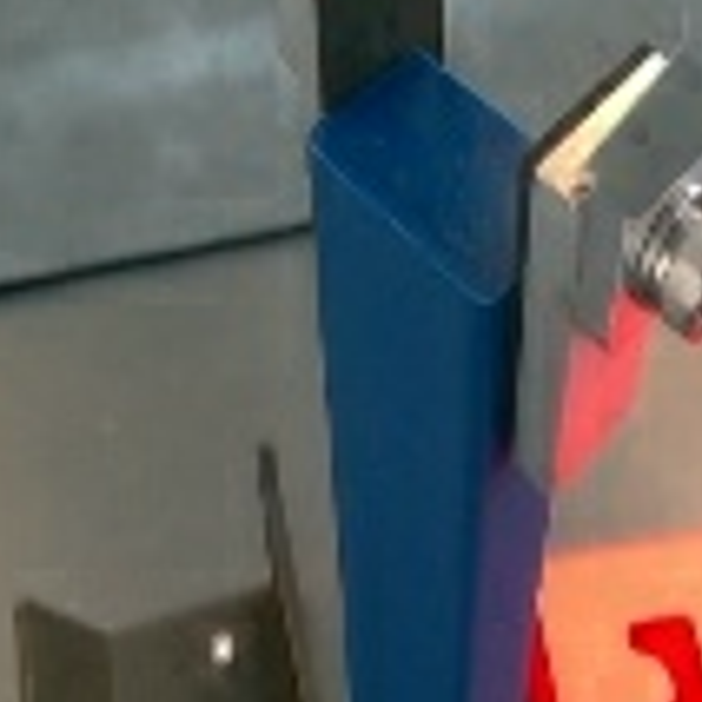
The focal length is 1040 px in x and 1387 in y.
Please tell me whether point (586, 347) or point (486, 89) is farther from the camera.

Point (486, 89).

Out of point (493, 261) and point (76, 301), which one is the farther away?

Point (76, 301).

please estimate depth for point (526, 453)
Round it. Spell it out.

Thirteen centimetres.

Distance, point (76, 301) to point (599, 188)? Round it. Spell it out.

Forty-six centimetres.

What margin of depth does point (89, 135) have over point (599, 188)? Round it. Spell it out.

Forty-four centimetres.

